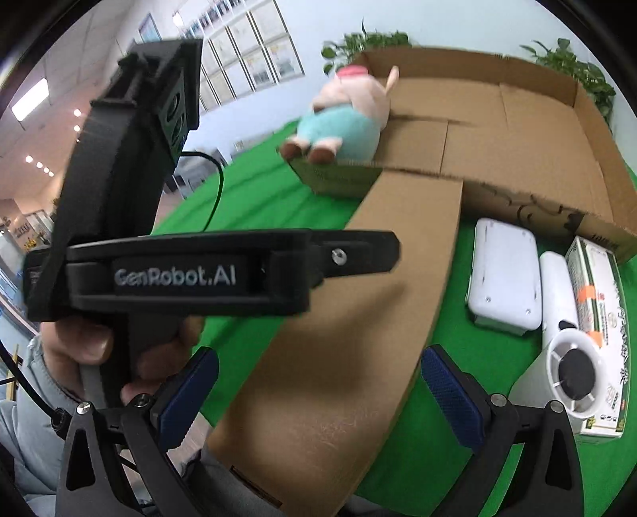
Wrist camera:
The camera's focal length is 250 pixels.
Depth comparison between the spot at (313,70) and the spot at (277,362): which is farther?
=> the spot at (313,70)
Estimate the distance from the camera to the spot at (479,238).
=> roughly 18.2 cm
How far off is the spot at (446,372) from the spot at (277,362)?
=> roughly 8.9 cm
